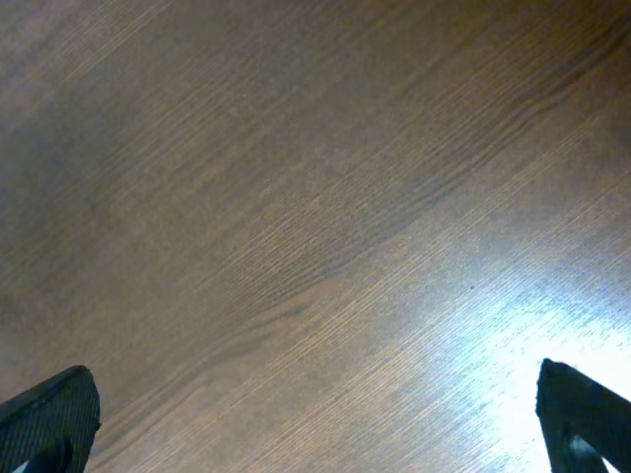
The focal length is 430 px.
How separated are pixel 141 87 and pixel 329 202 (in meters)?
0.190

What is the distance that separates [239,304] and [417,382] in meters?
0.158

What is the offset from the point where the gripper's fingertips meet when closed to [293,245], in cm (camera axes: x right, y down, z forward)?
(-1.5, -2.7, 25.8)

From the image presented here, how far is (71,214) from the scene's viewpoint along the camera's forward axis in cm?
35.4

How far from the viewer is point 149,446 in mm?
345

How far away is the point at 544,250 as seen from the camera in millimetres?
353

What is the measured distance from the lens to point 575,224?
0.355 m

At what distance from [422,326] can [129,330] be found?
0.242 m

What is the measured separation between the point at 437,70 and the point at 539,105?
9.0cm

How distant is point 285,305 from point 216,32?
24.1 cm

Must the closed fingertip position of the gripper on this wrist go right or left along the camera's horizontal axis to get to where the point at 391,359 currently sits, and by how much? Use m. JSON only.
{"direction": "right", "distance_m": 0.065}

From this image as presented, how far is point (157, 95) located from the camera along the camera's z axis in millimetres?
359

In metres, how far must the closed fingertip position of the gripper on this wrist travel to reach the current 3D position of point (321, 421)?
0.276

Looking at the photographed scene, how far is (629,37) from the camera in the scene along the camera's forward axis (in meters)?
0.363

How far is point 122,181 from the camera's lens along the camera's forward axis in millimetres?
355

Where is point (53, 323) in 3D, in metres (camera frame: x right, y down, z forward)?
(-0.221, 0.074, 0.350)

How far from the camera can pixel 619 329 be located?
1.150 ft

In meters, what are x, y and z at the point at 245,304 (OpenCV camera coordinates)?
(-0.058, 0.056, 0.351)

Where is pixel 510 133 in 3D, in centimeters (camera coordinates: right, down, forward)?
(16.1, -8.6, 35.8)

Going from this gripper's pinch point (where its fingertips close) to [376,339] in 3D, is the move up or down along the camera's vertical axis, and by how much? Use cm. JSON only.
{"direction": "down", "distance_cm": 4.9}

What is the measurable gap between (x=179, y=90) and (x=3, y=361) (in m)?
0.275

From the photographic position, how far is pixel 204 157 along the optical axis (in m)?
0.357
